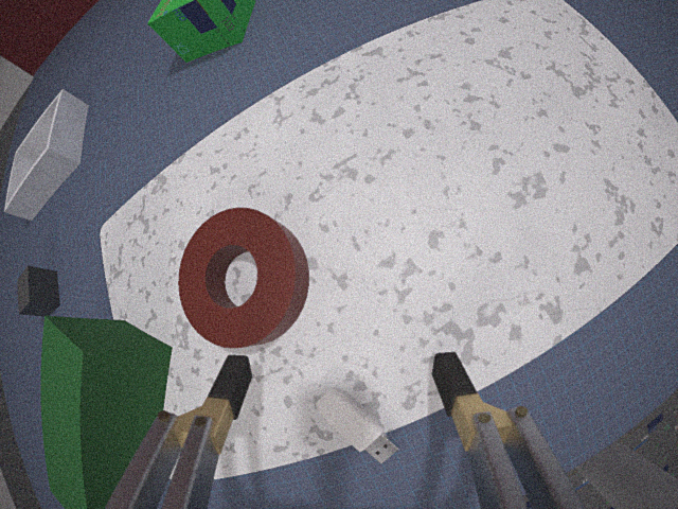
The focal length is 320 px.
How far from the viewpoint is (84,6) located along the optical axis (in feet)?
1.378

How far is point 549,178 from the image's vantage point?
138 mm

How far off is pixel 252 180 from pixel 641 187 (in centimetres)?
23.4

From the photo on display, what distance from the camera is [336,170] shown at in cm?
16.8

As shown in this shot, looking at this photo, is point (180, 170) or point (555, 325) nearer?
point (555, 325)

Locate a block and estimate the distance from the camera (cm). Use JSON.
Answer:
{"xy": [96, 403], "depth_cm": 11.9}

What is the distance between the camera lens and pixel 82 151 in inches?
10.20

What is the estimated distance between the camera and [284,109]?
0.186m

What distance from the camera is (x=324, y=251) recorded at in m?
0.161

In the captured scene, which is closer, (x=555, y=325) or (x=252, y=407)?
(x=555, y=325)

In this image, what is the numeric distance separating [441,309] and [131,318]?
0.202m

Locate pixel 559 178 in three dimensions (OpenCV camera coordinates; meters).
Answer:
(0.116, -0.040, 0.136)

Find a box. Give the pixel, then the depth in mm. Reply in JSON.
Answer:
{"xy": [201, 24], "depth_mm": 190}

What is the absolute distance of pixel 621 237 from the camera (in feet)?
0.398

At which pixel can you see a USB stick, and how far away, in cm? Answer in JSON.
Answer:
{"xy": [356, 424], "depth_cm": 13.2}

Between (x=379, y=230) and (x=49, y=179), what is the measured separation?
1.197 ft

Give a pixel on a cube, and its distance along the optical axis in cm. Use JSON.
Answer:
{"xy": [37, 292], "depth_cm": 20.3}

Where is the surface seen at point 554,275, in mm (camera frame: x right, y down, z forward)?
(105, 10, 130)

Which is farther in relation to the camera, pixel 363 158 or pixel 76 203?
pixel 76 203

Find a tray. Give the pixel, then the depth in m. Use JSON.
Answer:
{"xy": [52, 159], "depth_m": 0.226}

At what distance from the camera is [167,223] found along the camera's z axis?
19.4cm

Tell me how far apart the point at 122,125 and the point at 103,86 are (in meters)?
0.123
